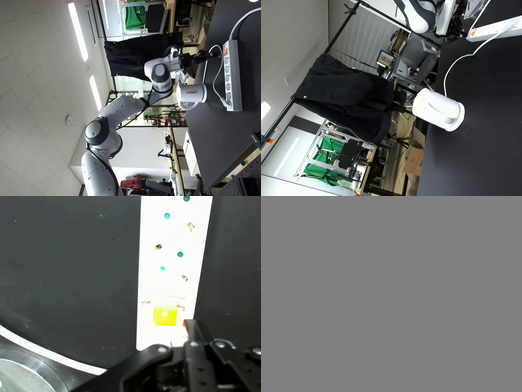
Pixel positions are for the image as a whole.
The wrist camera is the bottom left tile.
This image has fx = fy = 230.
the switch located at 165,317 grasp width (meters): 0.020
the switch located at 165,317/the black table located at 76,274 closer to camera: switch
